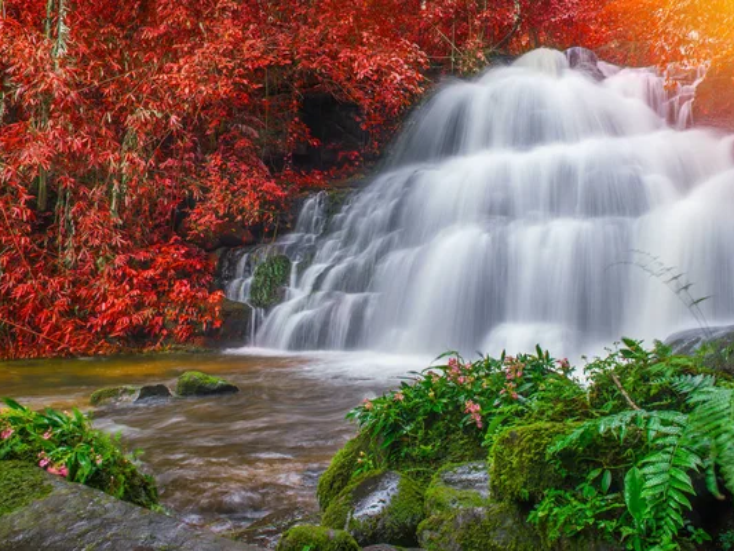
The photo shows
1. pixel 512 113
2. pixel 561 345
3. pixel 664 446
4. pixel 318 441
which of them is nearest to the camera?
pixel 664 446

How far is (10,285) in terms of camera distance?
10.9m

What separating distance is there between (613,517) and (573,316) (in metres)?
7.99

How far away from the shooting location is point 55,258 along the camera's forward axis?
1215cm

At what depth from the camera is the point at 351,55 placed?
1241cm

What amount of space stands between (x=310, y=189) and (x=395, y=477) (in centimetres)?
1323

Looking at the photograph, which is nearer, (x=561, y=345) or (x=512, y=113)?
(x=561, y=345)

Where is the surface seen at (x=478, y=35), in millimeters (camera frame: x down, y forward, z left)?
(-7515, 18960, -3490)

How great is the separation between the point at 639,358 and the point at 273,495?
252cm

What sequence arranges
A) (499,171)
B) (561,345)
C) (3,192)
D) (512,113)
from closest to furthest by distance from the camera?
1. (561,345)
2. (3,192)
3. (499,171)
4. (512,113)

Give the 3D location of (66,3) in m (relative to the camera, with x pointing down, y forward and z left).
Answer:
(-5.03, 11.38, 5.55)

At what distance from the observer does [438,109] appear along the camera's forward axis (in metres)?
17.6

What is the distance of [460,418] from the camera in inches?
139

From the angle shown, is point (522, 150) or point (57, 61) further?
point (522, 150)

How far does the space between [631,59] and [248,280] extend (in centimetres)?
1593

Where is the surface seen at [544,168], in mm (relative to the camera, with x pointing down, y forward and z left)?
(-2270, 12866, -3779)

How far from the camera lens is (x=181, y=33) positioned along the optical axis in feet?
39.4

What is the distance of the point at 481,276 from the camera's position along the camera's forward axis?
35.1 ft

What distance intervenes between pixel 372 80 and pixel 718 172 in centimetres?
717

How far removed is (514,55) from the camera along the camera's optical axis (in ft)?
67.3

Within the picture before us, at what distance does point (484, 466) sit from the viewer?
10.0 ft

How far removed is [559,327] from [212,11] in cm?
876
